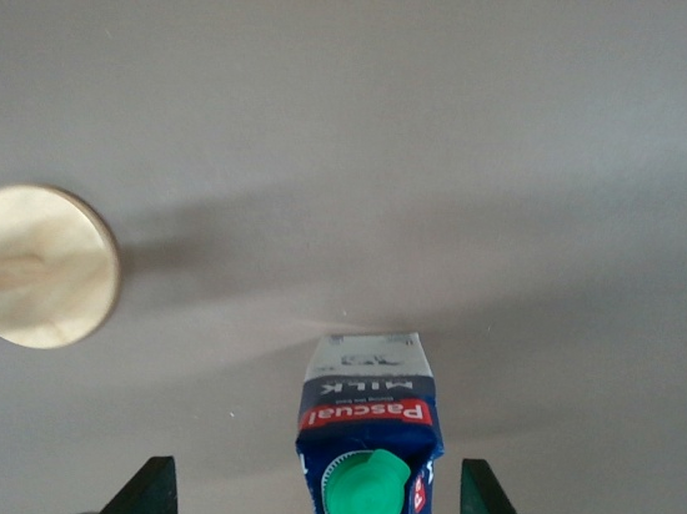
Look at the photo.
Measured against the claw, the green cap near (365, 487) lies right.
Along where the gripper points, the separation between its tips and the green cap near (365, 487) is 1.0cm.
